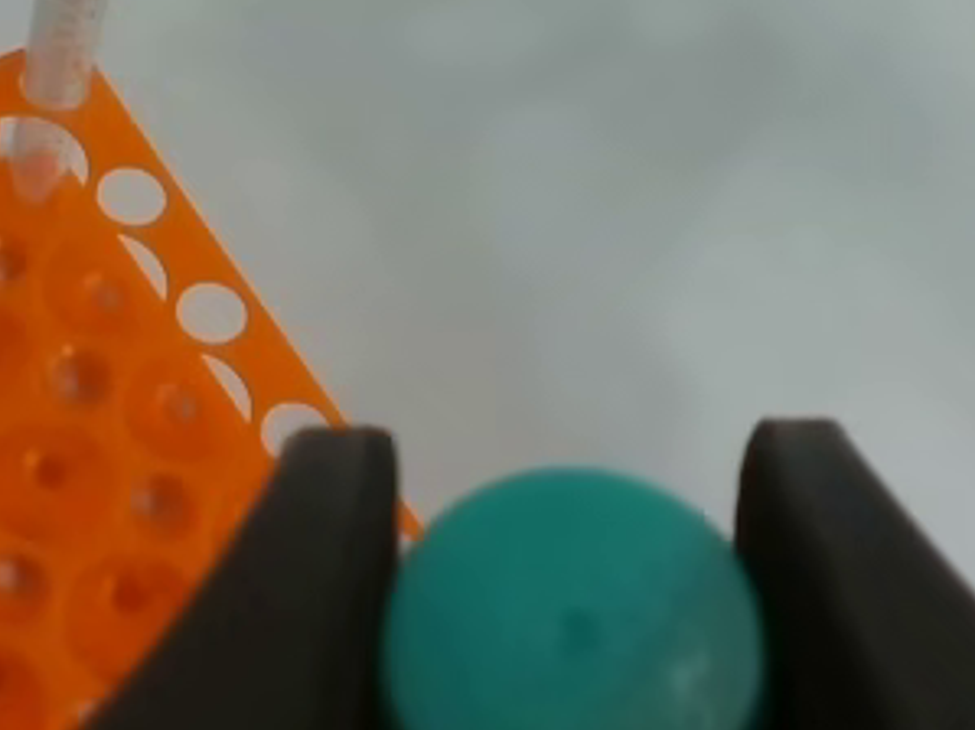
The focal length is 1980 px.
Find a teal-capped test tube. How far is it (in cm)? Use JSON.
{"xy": [575, 679], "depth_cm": 10.3}
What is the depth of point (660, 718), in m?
0.101
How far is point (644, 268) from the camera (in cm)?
53.4
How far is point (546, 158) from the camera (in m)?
0.549
